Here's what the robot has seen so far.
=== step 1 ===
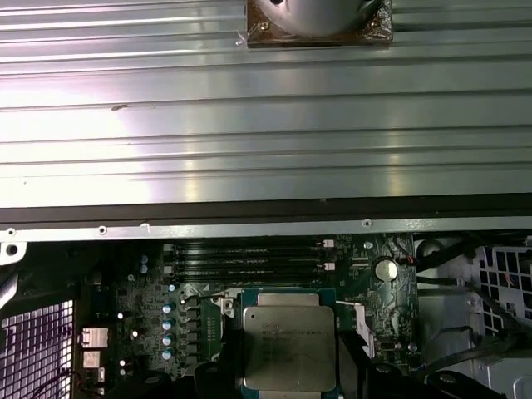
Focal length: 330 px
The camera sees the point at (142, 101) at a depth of 36.7 cm.
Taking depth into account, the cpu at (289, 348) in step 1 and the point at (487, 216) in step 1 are 11.9 cm apart.
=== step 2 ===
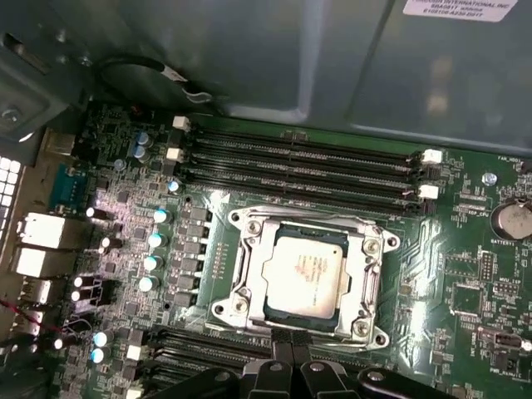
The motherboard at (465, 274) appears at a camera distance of 18.8 cm.
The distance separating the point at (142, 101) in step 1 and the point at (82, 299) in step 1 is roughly 21.5 cm.
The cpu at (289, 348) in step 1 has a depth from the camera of 15.2 cm.
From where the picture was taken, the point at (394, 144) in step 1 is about 35.4 cm away.
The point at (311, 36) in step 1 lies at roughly 35.7 cm from the camera.
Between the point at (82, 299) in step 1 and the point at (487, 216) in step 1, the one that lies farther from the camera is the point at (82, 299) in step 1.
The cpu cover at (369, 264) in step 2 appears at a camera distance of 18.7 cm.
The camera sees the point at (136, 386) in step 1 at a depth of 10.2 cm.
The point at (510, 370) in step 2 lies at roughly 17.9 cm from the camera.
